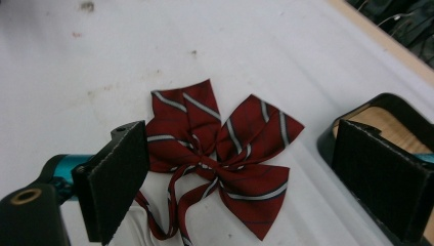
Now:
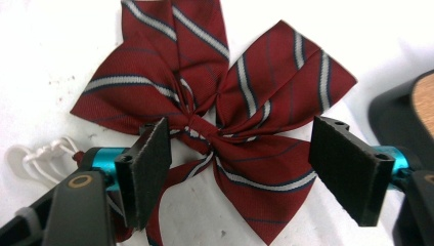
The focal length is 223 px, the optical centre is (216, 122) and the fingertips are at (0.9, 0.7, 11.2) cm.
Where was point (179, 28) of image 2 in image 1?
[188, 104]
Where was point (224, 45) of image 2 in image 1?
[217, 112]
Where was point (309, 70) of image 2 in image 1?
[273, 122]
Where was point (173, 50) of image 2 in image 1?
[185, 118]
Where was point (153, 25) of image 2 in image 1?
[171, 104]
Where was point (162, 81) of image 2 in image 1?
[181, 137]
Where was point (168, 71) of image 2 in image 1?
[184, 130]
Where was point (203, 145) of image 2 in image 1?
[211, 173]
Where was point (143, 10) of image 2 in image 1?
[165, 96]
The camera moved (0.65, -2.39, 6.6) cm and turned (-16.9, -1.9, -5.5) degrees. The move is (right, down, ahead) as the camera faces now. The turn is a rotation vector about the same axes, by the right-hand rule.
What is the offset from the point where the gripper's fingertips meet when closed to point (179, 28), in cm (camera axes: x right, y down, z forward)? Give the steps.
In image 1: (188, 104)
Lens distortion: small
With the camera's turn undone = (188, 104) rotated by (16.9, 1.9, 5.5) degrees = (199, 32)
Parallax in x = 199 - 179 = 20 px
Pixels from centre = 199 - 216 = -17 px
Depth = (focal length * move right - pixels from centre * move ahead) / parallax = (223 * 0.65 - (-17) * 6.6) / 20 = (144.95 - (-112.2)) / 20 = 257.15 / 20 = 12.9 cm
Right of the camera = (x - centre x) * depth / focal length = (179 - 216) * 12.9 / 223 = -2.1 cm
Down from the camera = (y - centre y) * depth / focal length = (28 - 122) * 12.9 / 223 = -5.4 cm
From the fingertips = (right, down, depth) - fingertips = (-2.1, -5.4, 12.9) - (0.9, 0.7, 11.2) = (-3.0, -6.1, 1.7) cm
If I closed now, would that point be between the fingertips? no
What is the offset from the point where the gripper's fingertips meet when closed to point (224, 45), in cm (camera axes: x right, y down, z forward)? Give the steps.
In image 1: (217, 112)
Lens distortion: small
With the camera's turn undone = (217, 112) rotated by (16.9, 1.9, 5.5) degrees = (229, 44)
Parallax in x = 229 - 224 = 5 px, too small to triangulate
Depth ~ 13.2 cm
Right of the camera = (x - centre x) * depth / focal length = (224 - 216) * 13.2 / 223 = 0.5 cm
Down from the camera = (y - centre y) * depth / focal length = (45 - 122) * 13.2 / 223 = -4.6 cm
From the fingertips = (right, down, depth) - fingertips = (0.5, -4.6, 13.2) - (0.9, 0.7, 11.2) = (-0.4, -5.3, 2.0) cm
If I closed now, would that point be between the fingertips? no
